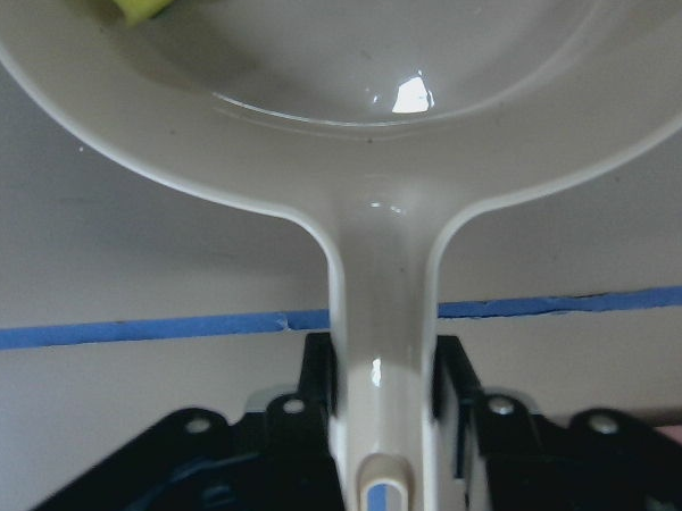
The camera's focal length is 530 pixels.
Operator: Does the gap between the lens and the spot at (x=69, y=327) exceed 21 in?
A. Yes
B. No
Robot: B
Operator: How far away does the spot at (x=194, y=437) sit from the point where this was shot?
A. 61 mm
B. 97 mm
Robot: B
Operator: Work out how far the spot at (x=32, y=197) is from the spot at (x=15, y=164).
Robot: 13 mm
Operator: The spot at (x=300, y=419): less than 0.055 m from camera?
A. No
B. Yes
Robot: A
